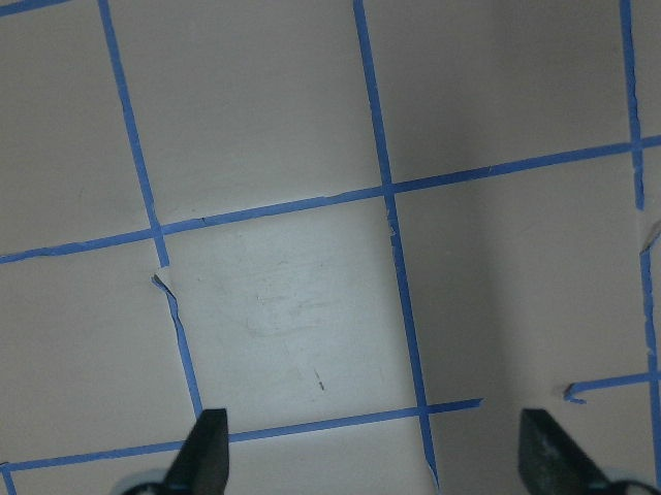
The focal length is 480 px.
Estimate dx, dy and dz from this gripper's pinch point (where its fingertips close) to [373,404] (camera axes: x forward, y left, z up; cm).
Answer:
(35.8, -3.1, -11.1)

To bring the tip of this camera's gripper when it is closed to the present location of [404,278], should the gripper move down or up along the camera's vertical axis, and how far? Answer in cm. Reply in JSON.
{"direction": "up", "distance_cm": 2.7}

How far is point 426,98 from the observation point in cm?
46.3

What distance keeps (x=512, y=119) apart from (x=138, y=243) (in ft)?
1.30

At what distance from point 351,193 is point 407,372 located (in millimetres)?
200

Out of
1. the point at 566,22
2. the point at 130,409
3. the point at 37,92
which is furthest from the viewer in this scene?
the point at 130,409

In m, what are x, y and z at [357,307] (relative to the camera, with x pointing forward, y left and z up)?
(0.501, -0.026, -0.061)

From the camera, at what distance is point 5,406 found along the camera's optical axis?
53.9cm

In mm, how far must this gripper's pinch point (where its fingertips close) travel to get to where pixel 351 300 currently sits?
340

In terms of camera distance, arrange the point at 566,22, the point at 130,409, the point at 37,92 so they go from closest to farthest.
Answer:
the point at 566,22 < the point at 37,92 < the point at 130,409

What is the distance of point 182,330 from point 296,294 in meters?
0.13

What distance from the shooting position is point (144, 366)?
523 millimetres

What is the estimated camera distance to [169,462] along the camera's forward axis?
541mm

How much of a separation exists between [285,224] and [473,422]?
0.961 feet

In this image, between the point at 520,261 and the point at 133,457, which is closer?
the point at 520,261

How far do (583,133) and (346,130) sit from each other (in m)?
0.23

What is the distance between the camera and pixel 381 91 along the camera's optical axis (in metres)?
0.46

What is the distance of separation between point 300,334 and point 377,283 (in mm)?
99

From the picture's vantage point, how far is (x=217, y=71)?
1.534 ft

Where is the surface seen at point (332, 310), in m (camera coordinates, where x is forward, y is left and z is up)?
(0.503, 0.001, -0.065)

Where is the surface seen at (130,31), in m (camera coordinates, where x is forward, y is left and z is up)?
(0.465, 0.197, 0.213)

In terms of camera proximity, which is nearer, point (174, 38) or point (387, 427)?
point (174, 38)

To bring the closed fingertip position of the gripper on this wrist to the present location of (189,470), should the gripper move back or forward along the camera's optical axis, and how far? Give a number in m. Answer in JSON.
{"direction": "back", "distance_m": 0.048}

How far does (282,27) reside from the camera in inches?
18.02

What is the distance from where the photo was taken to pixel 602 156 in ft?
1.52

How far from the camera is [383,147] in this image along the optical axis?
47.2 cm

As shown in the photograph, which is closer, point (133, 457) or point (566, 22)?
point (566, 22)
